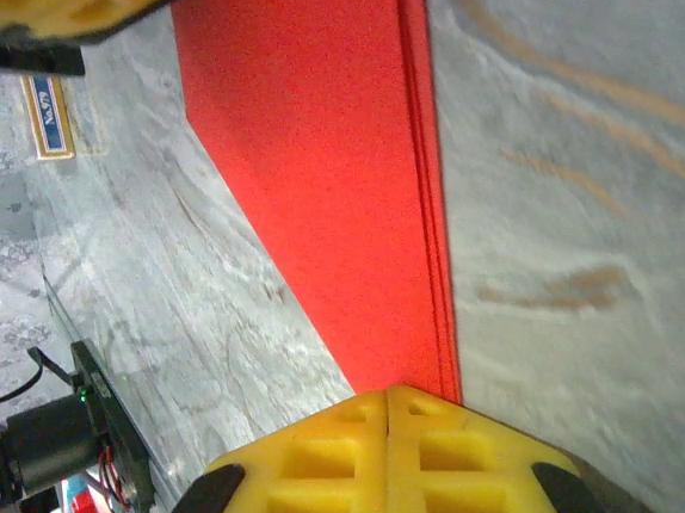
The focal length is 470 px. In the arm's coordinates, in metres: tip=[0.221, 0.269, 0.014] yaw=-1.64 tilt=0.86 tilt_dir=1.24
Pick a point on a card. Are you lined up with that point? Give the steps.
Card: at (51, 117)
Going straight down, the gripper lands at: (402, 405)
Gap right in the image ≈ -0.290 m
Gap up in the image ≈ 0.064 m
Image right, in the arm's axes = (cos(yaw), sin(yaw)) = (cos(-1.64), sin(-1.64)) = (-0.069, -0.998)
Image up, in the arm's axes = (-sin(yaw), cos(yaw)) = (0.998, -0.069)
Move = gap right * image right + gap up * image up = -0.290 * (-0.069, -0.998) + 0.064 * (0.998, -0.069) = (0.084, 0.285) m
New position = tip + move = (0.221, 0.269) + (0.084, 0.285) = (0.305, 0.554) m
Distance to move = sqrt(0.084^2 + 0.285^2) = 0.297 m
Lined up (within 0.02 m)? 0.297 >= 0.02, so no
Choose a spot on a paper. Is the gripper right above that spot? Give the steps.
Paper: at (324, 153)
Going straight down, the gripper lands at: (402, 405)
Gap right in the image ≈ -0.020 m
Gap up in the image ≈ 0.051 m
Image right, in the arm's axes = (cos(yaw), sin(yaw)) = (cos(-1.64), sin(-1.64)) = (-0.069, -0.998)
Image up, in the arm's axes = (-sin(yaw), cos(yaw)) = (0.998, -0.069)
Move = gap right * image right + gap up * image up = -0.020 * (-0.069, -0.998) + 0.051 * (0.998, -0.069) = (0.052, 0.016) m
New position = tip + move = (0.221, 0.269) + (0.052, 0.016) = (0.273, 0.285) m
Distance to move = sqrt(0.052^2 + 0.016^2) = 0.054 m
Lined up (within 0.02 m)? 0.054 >= 0.02, so no
